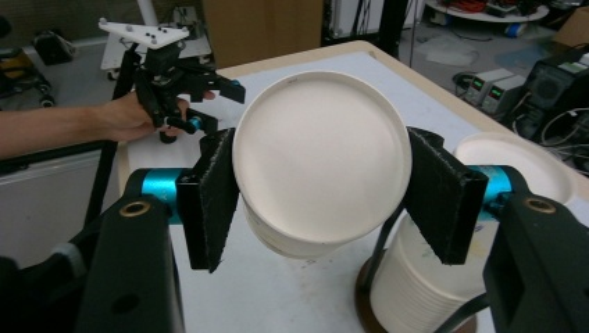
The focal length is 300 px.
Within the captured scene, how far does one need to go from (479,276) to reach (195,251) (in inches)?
6.06

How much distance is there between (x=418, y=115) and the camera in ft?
1.621

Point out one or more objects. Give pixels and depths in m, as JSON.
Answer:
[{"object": "paper cup", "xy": [320, 167], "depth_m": 0.097}]

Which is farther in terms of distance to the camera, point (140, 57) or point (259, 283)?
point (140, 57)

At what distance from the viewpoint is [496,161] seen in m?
0.162

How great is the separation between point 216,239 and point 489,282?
71mm

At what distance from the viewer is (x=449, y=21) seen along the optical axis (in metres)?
2.685

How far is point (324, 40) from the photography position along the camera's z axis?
7.274ft

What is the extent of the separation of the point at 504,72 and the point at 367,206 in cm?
198.9

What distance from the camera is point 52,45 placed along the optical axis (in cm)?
228.1

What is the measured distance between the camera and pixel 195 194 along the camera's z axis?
0.243 ft

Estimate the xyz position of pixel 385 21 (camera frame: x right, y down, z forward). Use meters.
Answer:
(0.435, -0.692, 1.436)

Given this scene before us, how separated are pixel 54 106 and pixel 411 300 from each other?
2.362m

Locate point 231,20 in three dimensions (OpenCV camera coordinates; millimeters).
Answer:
(-386, -896, 1844)

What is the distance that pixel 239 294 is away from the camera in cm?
28.8

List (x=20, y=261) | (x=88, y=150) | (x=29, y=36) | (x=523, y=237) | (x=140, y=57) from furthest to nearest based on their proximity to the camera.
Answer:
(x=29, y=36) > (x=88, y=150) > (x=20, y=261) > (x=140, y=57) > (x=523, y=237)

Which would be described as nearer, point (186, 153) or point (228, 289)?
point (228, 289)

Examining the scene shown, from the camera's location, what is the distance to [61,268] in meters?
0.062
